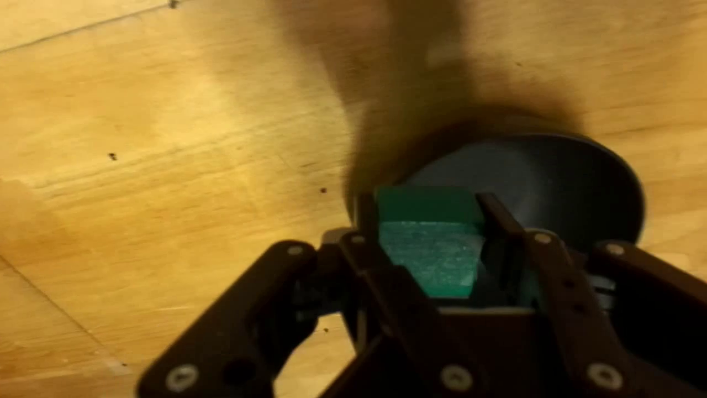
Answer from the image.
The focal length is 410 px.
Question: Compute the depth of pixel x=505, y=381 in camera coordinates.
Answer: 7.7 centimeters

Question: Report the depth value at pixel x=274, y=257.
Answer: 11.3 centimeters

Question: Looking at this photo, is pixel x=534, y=87 farther from the camera than the green block at x=431, y=249? (Y/N)
Answer: Y

Question: Does pixel x=417, y=224 or pixel x=602, y=98 sit farther from the camera?
Answer: pixel x=602, y=98

